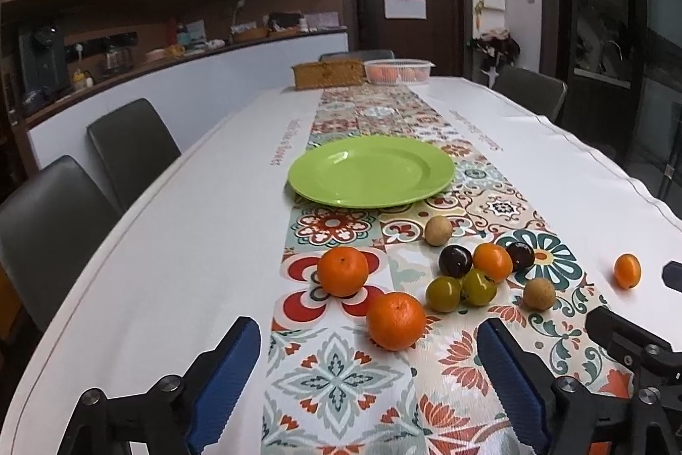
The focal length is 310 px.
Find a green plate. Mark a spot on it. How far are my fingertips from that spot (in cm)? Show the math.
Where the fingertips would meet: at (367, 318), depth ≈ 13.1 cm
Green plate: at (367, 170), depth ≈ 42.5 cm
Forward = object depth - fingertip depth = 42.5 - 13.1 = 29.4 cm
Right of the fingertips ≈ -0.1 cm
Down from the fingertips ≈ -12.7 cm
Straight-line distance = sqrt(forward^2 + right^2 + down^2) = sqrt(29.4^2 + (-0.1)^2 + (-12.7)^2) = 32.0 cm
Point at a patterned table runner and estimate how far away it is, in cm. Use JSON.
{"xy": [384, 449], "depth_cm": 15.1}
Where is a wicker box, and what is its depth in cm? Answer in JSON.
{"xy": [336, 72], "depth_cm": 101.2}
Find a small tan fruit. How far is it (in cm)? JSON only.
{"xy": [538, 291], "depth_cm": 21.5}
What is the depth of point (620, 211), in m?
0.334
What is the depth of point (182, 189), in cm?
44.3
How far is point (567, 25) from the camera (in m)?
1.349
